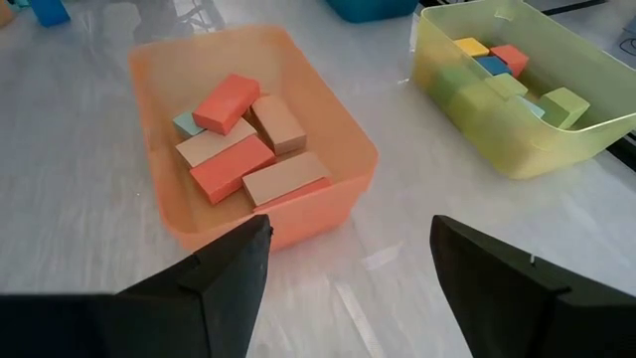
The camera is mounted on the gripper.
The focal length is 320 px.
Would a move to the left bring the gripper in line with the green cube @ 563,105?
No.
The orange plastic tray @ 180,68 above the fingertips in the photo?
Yes.
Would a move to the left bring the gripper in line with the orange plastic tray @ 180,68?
Yes.
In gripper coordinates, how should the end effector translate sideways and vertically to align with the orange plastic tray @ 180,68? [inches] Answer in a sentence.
The in-plane displacement from the gripper axis to the orange plastic tray @ 180,68 amounts to 4.9 inches to the left and 1.9 inches up.
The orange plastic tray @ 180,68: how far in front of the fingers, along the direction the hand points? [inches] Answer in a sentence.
The forward distance from the fingertips along the gripper's pointing direction to the orange plastic tray @ 180,68 is 7.4 inches.
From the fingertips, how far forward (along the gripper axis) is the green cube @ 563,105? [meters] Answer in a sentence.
The remaining forward travel before the fingers are even with the green cube @ 563,105 is 0.203 meters.
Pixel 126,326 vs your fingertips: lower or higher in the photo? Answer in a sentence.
In the photo, pixel 126,326 appears lower than the fingertips.
